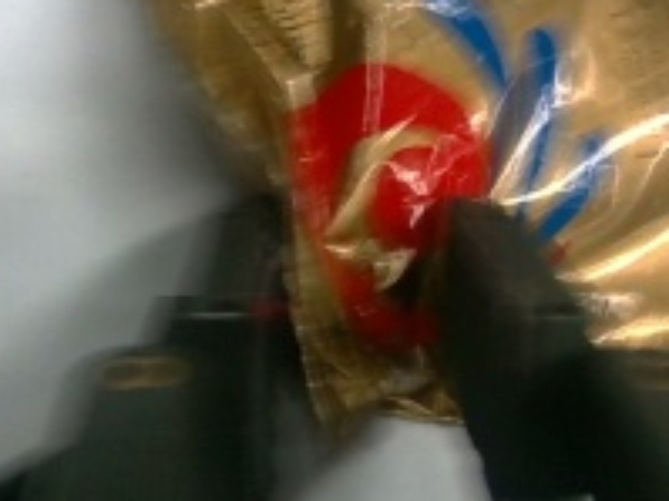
Depth comparison of the bag at (657, 119) and the surface at (95, 418): the farther is the bag at (657, 119).
The segment joining the surface at (317, 280) and the bag at (657, 119) has a length of 5 centimeters.
Relative to the camera, the surface at (317, 280) sits at a depth of 8 centimeters.
